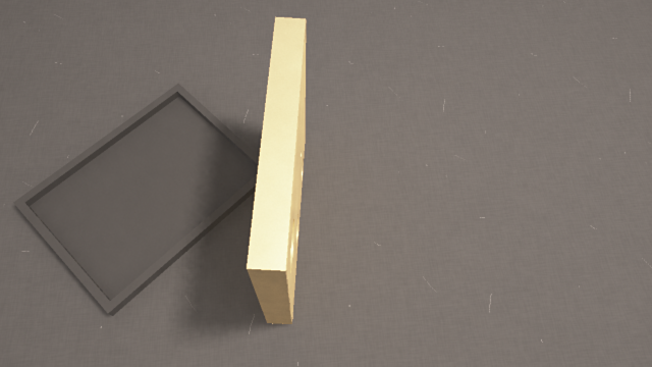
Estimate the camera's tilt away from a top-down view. Approx. 26 deg
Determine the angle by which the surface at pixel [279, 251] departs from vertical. Approx. 90 deg
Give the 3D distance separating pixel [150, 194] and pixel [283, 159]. Approx. 22.5cm
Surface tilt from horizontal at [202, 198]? Approx. 0 deg
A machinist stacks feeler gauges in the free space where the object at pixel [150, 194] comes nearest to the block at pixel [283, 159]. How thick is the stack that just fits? Approx. 0.6cm
